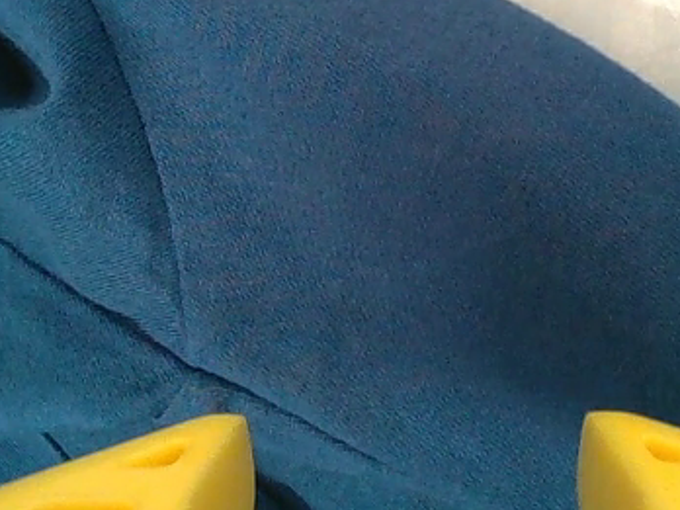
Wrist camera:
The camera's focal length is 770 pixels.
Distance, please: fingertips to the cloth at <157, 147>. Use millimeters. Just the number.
64
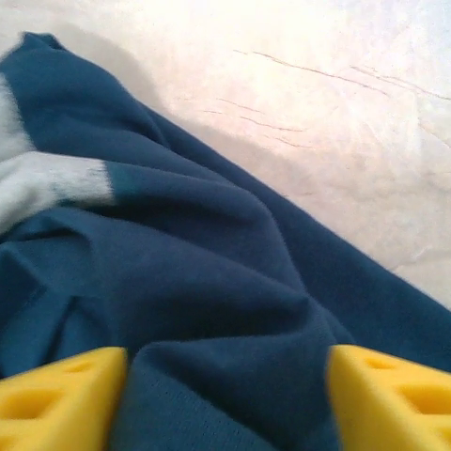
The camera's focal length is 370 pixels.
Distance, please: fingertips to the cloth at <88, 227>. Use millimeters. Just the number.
54
